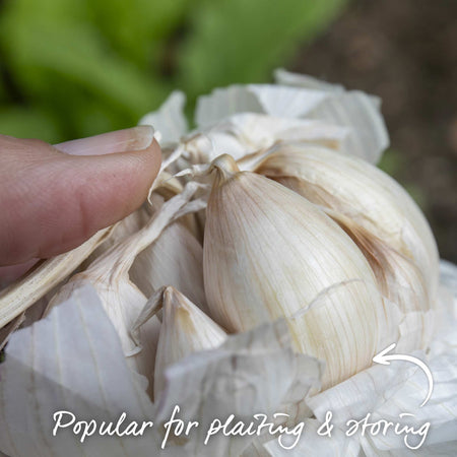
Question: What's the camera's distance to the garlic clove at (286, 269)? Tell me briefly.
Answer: The garlic clove at (286, 269) sits about 132 mm away.

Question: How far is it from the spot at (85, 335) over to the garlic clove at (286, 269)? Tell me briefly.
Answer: Close to 28 mm.

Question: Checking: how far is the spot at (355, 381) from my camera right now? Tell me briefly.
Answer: It's 136 mm away.

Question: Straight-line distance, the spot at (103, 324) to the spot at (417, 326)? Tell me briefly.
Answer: Straight line: 47 mm.

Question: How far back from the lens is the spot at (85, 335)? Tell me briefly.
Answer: 130 mm, roughly.

